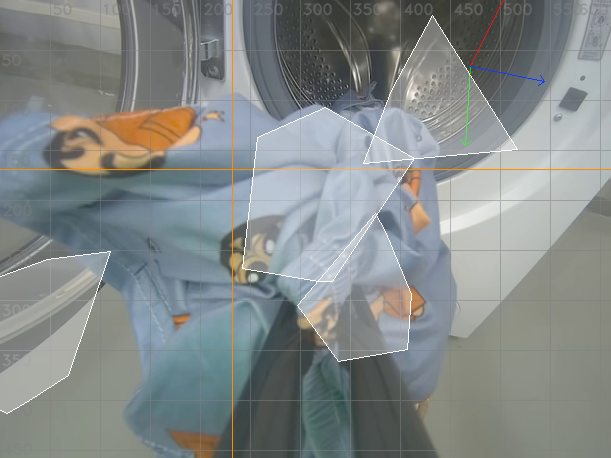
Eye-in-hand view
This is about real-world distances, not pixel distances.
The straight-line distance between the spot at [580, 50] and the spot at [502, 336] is fifty-three centimetres.
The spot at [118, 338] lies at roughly fifty centimetres from the camera.
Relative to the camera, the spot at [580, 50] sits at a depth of twenty-seven centimetres.
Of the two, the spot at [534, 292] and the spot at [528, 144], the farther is the spot at [534, 292].
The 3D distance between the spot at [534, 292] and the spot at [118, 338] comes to eighty-seven centimetres.
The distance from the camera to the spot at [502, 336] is fifty-nine centimetres.
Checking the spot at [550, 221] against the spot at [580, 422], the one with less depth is the spot at [550, 221].
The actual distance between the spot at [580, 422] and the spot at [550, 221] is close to thirty-nine centimetres.
